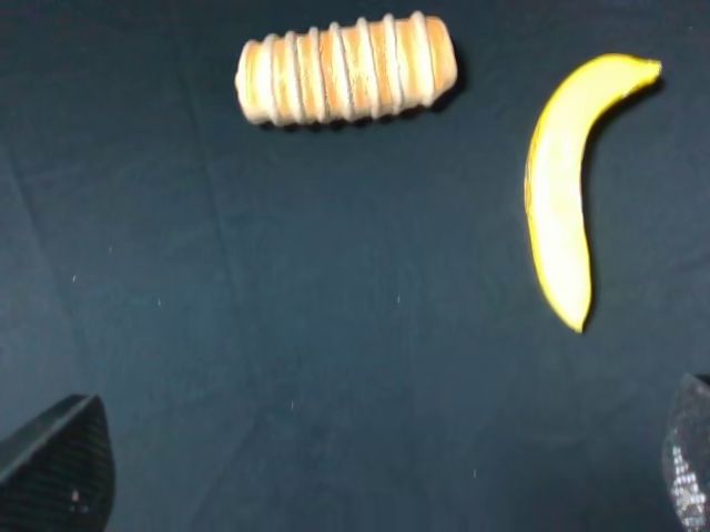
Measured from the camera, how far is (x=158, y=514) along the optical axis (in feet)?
1.437

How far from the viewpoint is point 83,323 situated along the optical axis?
18.24 inches

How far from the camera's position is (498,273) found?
0.456 m

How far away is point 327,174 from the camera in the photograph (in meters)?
0.474

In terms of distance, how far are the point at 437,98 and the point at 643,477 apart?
27.7 centimetres

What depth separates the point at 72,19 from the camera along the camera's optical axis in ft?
1.648

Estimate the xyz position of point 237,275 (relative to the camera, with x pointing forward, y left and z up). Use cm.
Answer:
(46.4, 8.0, -0.9)

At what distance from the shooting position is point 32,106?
0.493 m

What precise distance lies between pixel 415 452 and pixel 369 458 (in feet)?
0.097

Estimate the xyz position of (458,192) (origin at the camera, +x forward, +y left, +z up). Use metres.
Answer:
(0.467, -0.072, 0.049)

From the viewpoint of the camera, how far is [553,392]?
0.440 meters

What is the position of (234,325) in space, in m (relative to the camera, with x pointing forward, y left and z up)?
(0.458, 0.081, -0.043)

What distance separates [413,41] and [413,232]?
12.4 cm

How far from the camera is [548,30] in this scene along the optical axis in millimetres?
485

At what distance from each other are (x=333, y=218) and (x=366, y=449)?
156 millimetres

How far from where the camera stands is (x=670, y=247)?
0.453 m

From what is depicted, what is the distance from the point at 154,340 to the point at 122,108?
6.70 inches

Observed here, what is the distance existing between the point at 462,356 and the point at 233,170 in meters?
0.204
